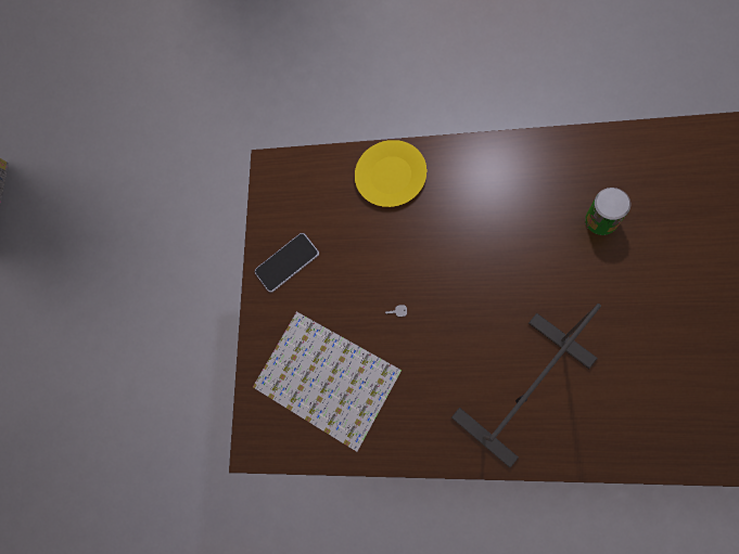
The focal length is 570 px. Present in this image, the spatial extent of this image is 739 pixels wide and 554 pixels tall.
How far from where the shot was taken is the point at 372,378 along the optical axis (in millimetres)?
1322

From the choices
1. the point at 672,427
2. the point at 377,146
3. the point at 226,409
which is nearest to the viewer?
the point at 672,427

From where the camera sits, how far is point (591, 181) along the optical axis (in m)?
1.359

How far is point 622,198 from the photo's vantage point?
122.5 cm

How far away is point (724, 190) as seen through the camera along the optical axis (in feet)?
4.277

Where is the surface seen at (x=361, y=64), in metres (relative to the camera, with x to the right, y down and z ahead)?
(-0.035, -0.937, 2.489)

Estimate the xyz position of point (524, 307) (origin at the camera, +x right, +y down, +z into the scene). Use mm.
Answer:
(356, 70, 1308)

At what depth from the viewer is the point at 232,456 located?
1.328 meters

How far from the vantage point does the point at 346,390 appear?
132.5 centimetres

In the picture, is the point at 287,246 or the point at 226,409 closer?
the point at 287,246

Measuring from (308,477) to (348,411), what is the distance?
884 millimetres

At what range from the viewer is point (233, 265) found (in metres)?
2.338

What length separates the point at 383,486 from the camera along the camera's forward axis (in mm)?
2018

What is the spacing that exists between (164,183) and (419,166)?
149.5cm

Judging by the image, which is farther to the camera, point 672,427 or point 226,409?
point 226,409

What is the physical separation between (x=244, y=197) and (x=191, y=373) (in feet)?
2.506

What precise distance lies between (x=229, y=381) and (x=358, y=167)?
1151 millimetres
